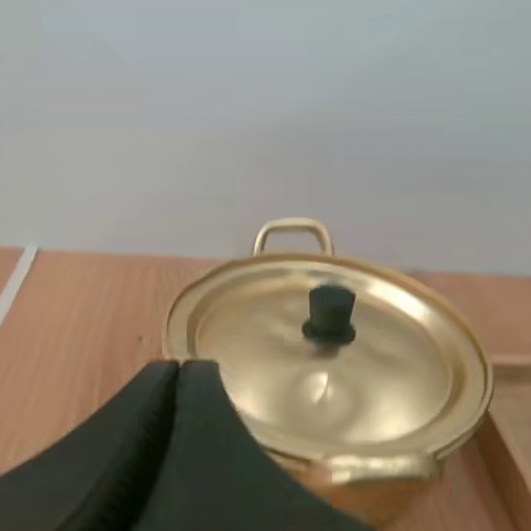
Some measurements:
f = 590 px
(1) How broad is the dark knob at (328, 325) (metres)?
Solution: 0.020 m wide.
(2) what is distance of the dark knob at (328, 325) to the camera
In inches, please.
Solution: Estimated at 11.7 in.
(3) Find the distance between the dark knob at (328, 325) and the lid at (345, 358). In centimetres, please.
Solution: Around 1.8 cm, point to point.
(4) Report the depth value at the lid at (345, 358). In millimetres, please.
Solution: About 291 mm from the camera.
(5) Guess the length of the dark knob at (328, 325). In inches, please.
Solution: About 1.2 in.
